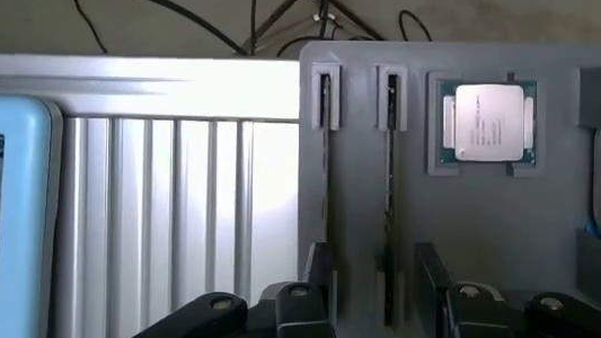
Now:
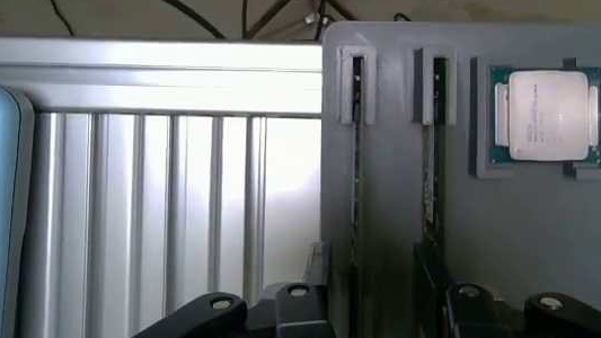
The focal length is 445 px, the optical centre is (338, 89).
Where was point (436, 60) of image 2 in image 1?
[391, 76]
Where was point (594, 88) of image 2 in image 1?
[530, 99]
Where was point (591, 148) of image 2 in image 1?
[526, 150]
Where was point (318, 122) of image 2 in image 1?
[297, 126]
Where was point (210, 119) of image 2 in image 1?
[206, 124]
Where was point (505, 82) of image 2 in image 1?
[453, 94]
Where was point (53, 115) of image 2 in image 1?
[78, 119]
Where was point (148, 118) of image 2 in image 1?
[155, 123]
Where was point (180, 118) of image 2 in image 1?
[182, 123]
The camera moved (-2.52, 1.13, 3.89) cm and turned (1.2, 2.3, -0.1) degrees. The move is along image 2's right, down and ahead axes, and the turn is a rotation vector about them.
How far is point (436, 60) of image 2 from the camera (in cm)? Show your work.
In image 1: (391, 76)
Lens distortion: small
Without the rotation = (391, 76) rotated by (-1.2, -2.3, 0.1) degrees = (373, 85)
Shift in x = 373 - 436 = -63 px
Pixels from centre = 373 - 338 = 35 px
Depth = (focal length · move right - pixels from centre · move ahead) / shift = (445 · (-2.52) - 35 · 3.89) / (-63) = (-1121.4 - 136.15) / (-63) = -1257.55 / (-63) = 20.0 cm
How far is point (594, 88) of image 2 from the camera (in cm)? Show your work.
In image 1: (530, 99)
Lens distortion: small
Without the rotation = (530, 99) rotated by (-1.2, -2.3, 0.1) degrees = (509, 108)
Shift in x = 509 - 594 = -85 px
Pixels from centre = 509 - 338 = 171 px
Depth = (focal length · move right - pixels from centre · move ahead) / shift = (445 · (-2.52) - 171 · 3.89) / (-85) = (-1121.4 - 665.19) / (-85) = -1786.59 / (-85) = 21.0 cm
